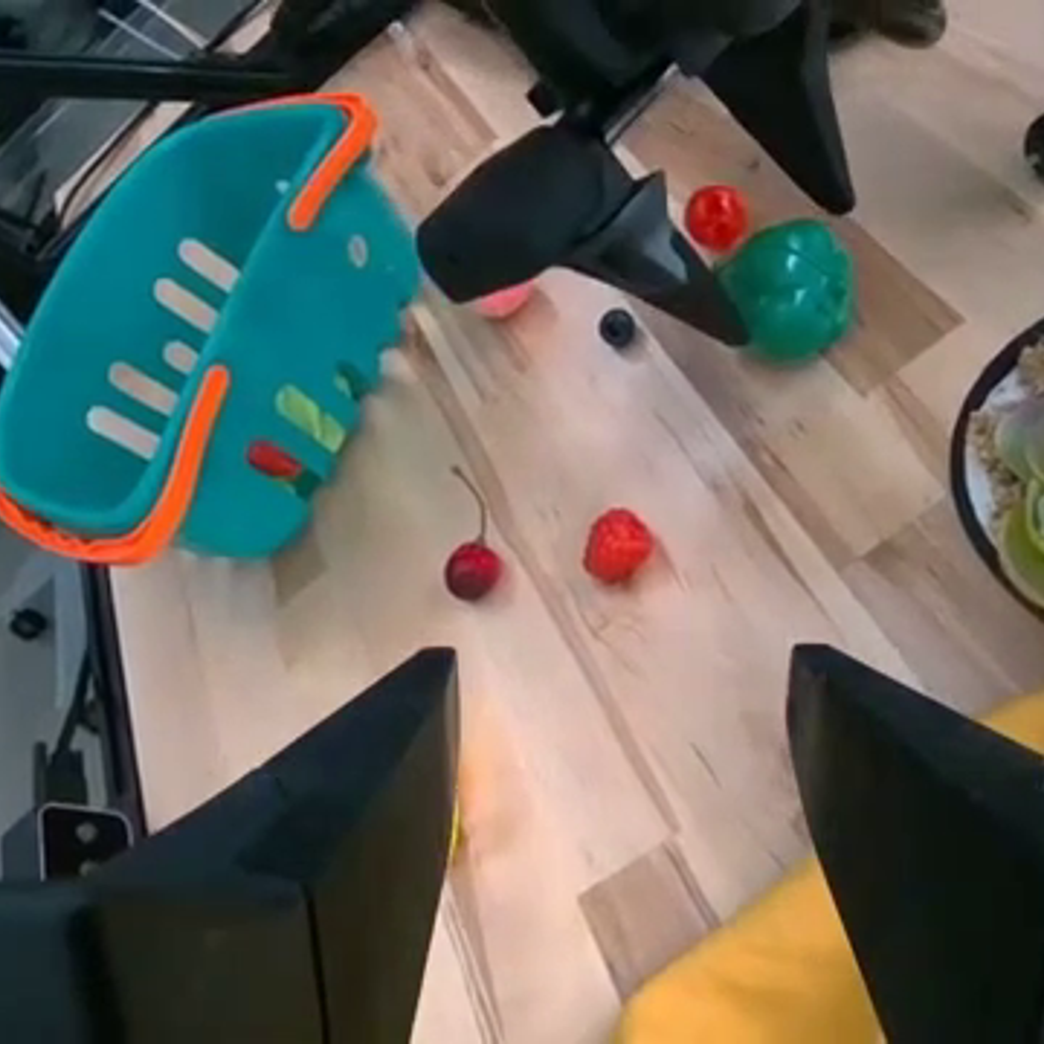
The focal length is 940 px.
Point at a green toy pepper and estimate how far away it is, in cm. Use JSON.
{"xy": [790, 279], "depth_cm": 32.4}
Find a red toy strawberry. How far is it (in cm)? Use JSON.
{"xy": [622, 540], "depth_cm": 34.4}
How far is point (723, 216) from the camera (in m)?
0.383
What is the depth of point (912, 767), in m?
0.076
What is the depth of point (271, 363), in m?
0.397
